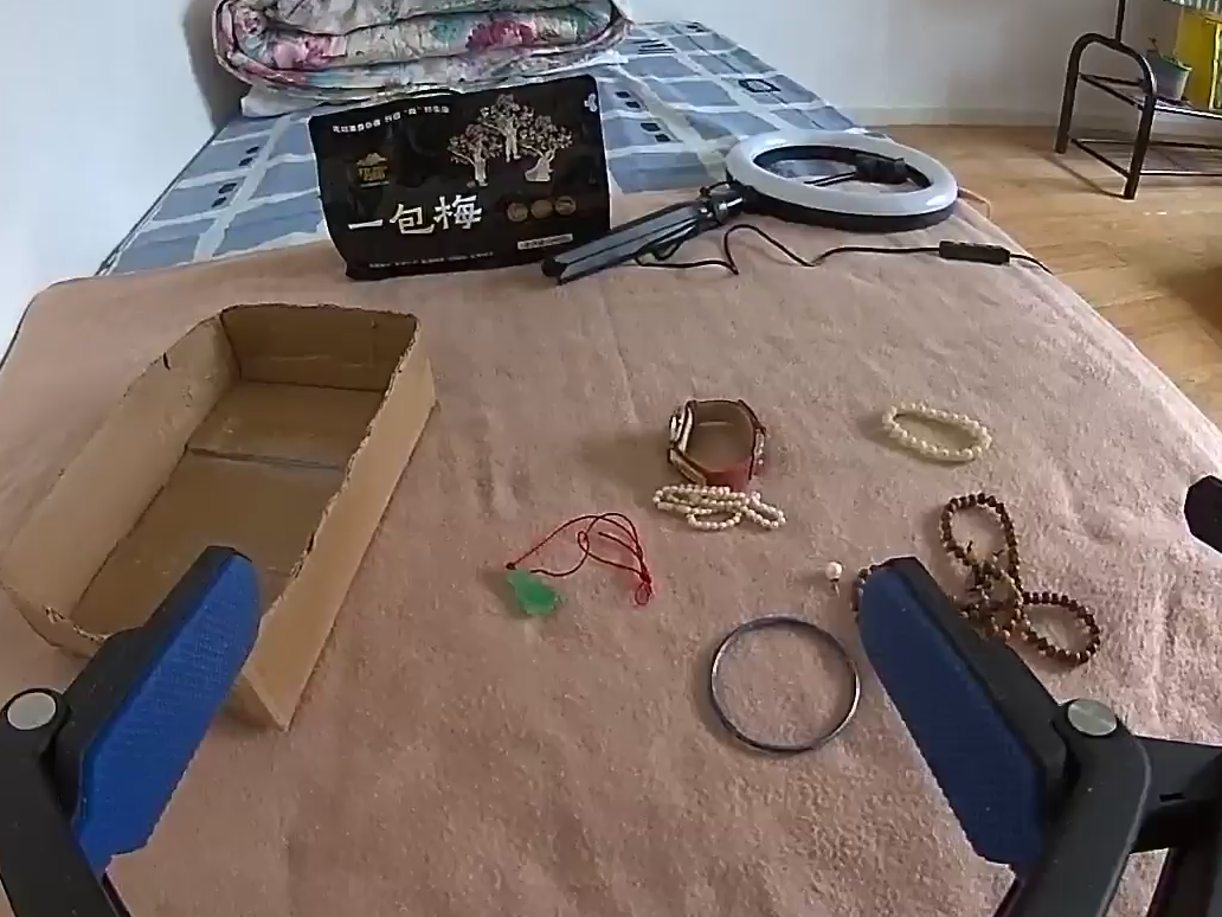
Which of the cardboard box @ column 270, row 434 and the black snack bag is the camera farther from?
the black snack bag

Please check if the black snack bag's width goes beyond 8.4 centimetres. Yes or no?
yes

Actual length of the black snack bag, please. Round it. Write numbers in words.
twenty-three centimetres

